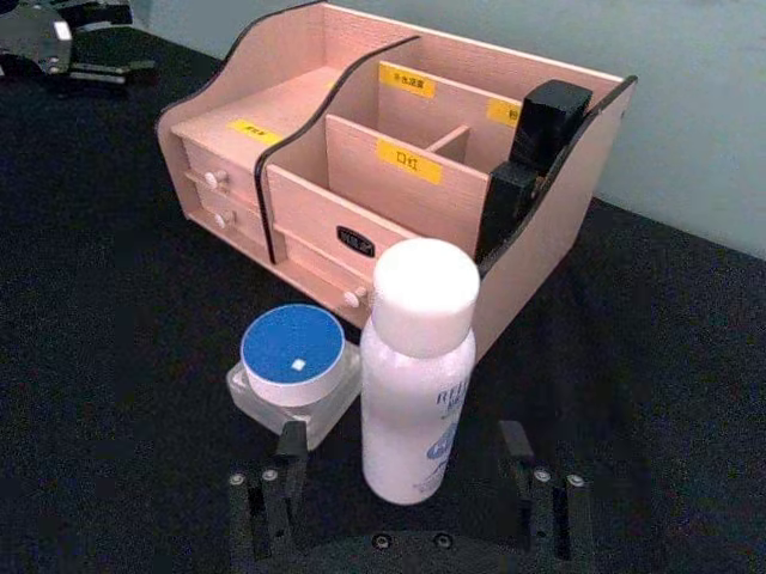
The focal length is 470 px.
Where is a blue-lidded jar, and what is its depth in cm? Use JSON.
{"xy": [295, 359], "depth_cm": 23.7}
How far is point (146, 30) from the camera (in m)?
0.769
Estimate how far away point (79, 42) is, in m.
0.725
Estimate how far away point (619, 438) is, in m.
0.268
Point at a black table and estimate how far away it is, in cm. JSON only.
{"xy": [108, 359], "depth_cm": 30.2}
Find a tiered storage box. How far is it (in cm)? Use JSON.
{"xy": [346, 179], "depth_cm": 34.7}
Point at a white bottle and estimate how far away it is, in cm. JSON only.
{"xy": [413, 396], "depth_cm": 16.7}
